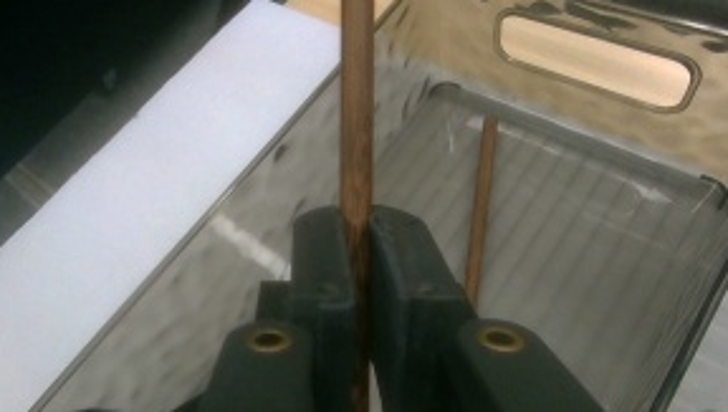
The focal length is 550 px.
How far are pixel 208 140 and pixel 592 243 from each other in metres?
0.214

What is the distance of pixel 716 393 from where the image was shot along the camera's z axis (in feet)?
0.714

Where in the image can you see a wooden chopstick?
[355, 99]

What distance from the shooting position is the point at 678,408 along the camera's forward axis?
21.7cm

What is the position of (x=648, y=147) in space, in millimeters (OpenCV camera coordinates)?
(131, -27, 271)

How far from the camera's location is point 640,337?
230 mm

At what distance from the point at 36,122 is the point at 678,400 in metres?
1.284

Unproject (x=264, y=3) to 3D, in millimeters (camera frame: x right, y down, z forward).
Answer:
(-71, -142, 381)

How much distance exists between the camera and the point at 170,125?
0.334 meters

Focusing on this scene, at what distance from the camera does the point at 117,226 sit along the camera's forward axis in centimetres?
30.0

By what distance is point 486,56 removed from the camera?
28.7 centimetres

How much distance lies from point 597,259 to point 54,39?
1.186m

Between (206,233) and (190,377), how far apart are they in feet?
0.249

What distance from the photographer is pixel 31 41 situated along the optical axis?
3.434 feet

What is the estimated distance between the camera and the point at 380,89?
0.896 ft

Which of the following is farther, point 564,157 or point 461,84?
point 461,84

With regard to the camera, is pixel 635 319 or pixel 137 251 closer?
pixel 635 319

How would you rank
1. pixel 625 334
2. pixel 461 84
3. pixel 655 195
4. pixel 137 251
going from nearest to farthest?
pixel 625 334, pixel 655 195, pixel 137 251, pixel 461 84
